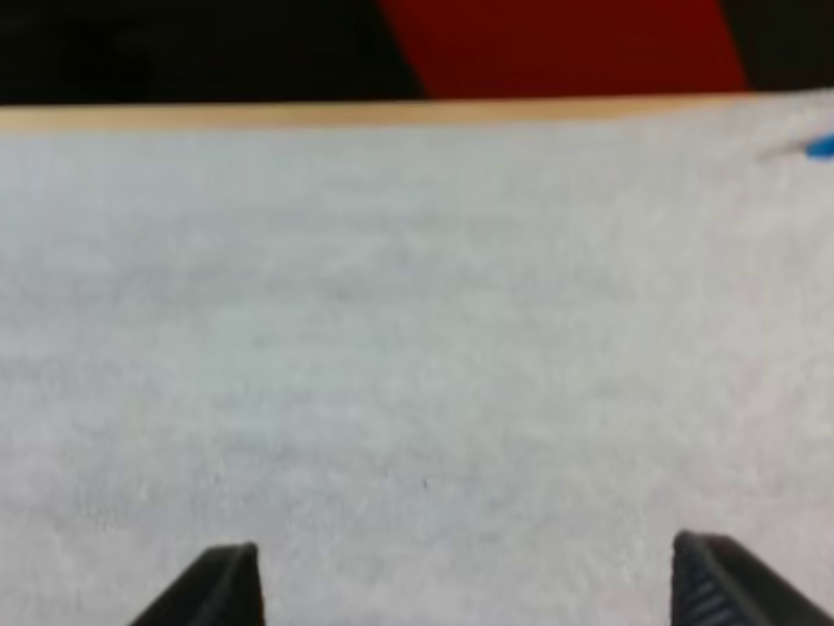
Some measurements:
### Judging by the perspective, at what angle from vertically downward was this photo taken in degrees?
approximately 53 deg

